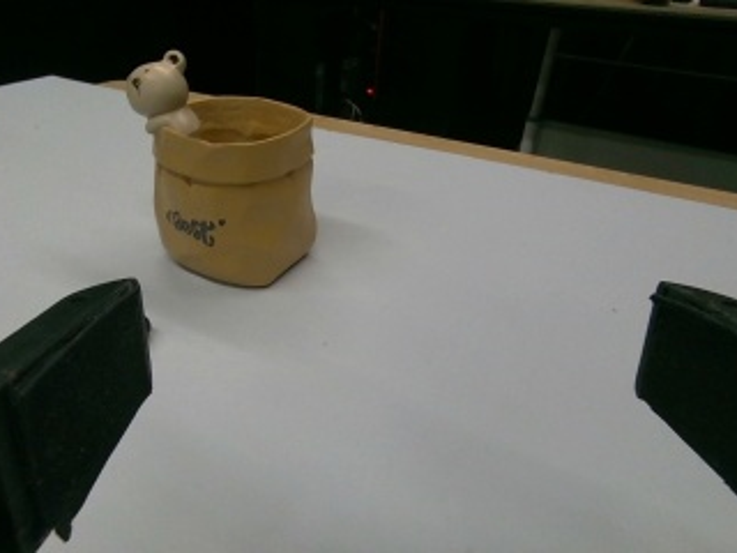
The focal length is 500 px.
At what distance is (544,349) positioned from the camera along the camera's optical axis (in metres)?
0.226

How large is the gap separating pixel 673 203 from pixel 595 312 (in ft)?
0.559

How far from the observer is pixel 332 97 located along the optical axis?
187.9cm

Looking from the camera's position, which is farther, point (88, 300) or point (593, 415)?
point (593, 415)

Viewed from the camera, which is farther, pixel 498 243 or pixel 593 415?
pixel 498 243

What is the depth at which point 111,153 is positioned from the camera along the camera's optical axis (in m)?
0.401

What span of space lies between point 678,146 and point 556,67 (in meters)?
0.407

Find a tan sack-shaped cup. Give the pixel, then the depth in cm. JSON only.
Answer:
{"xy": [236, 197], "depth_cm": 22.3}

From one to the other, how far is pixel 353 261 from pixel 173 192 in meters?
0.101

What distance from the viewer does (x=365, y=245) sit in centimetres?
29.6

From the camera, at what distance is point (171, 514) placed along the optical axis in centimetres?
15.3

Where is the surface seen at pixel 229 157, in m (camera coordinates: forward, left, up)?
(0.212, 0.060, 0.051)

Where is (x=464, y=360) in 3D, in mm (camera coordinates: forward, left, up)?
(217, -41, -36)

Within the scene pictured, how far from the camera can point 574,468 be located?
0.175m

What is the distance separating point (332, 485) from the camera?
165mm

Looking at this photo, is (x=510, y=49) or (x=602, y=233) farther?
(x=510, y=49)

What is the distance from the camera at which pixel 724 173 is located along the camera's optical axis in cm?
141.2

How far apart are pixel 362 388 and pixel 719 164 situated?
5.202 ft
